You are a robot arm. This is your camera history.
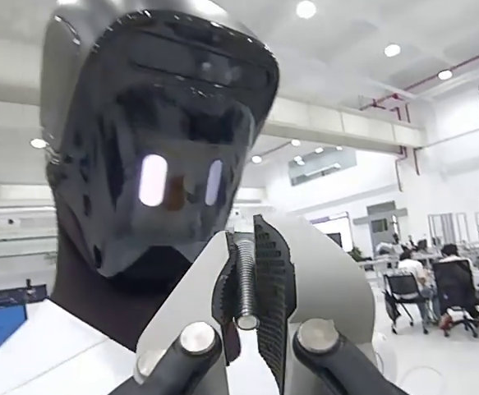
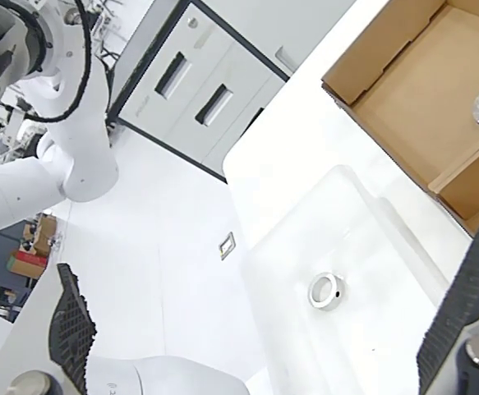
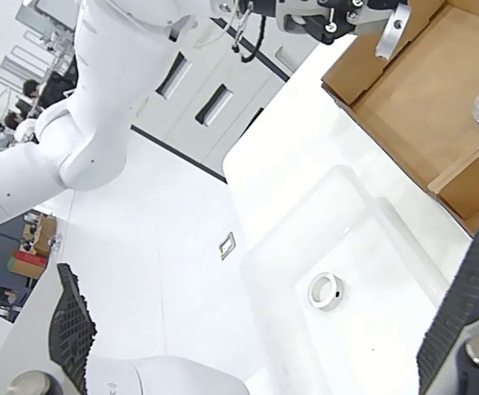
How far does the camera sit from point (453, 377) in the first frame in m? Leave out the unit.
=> 2.91
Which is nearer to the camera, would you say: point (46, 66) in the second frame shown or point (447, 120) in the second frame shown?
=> point (46, 66) in the second frame shown
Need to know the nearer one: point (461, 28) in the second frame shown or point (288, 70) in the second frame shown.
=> point (461, 28) in the second frame shown
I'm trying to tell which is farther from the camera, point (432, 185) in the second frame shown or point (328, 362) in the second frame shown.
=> point (328, 362) in the second frame shown
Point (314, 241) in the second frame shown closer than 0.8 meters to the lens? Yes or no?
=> Yes
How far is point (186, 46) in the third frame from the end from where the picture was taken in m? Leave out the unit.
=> 0.26
